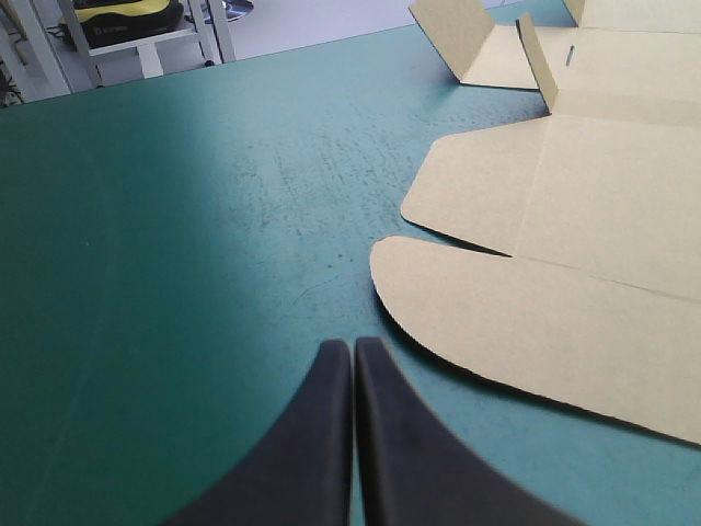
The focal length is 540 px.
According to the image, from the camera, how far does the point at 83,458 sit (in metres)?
0.297

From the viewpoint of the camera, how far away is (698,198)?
40.4 centimetres

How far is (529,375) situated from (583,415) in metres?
0.033

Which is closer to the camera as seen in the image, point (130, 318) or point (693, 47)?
point (130, 318)

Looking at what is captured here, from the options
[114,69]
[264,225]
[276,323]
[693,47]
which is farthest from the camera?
[114,69]

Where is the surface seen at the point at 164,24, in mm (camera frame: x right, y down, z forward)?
(-900, -1052, 2716)

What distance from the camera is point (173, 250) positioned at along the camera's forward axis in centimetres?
42.6

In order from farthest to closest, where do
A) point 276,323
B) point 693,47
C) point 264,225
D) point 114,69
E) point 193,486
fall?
1. point 114,69
2. point 693,47
3. point 264,225
4. point 276,323
5. point 193,486

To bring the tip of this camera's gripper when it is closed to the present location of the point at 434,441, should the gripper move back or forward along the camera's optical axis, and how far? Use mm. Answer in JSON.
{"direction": "back", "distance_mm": 43}

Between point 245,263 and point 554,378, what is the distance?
0.225 meters

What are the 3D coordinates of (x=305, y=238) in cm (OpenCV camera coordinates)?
(-3.2, 0.2, 42.0)

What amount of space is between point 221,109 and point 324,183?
207 mm

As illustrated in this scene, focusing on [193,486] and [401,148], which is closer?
[193,486]

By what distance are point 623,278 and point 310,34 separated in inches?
99.31

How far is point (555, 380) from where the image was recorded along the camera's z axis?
0.985 ft

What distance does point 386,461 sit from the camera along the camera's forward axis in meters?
0.072

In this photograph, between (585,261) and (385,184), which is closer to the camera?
(585,261)

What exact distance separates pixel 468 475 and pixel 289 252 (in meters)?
0.346

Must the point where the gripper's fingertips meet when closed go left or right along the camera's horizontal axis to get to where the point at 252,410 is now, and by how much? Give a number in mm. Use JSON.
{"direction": "left", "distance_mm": 55}

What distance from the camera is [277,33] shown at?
8.845ft

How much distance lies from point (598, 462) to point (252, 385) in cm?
18.7

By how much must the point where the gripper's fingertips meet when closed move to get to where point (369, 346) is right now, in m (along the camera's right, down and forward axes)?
(0.003, -0.009, -0.008)

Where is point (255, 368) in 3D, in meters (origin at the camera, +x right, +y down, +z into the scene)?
(-0.055, 0.081, 0.330)

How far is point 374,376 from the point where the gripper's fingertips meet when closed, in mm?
24

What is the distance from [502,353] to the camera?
317 millimetres

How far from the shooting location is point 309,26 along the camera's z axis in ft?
8.913

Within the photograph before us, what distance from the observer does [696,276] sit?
347mm
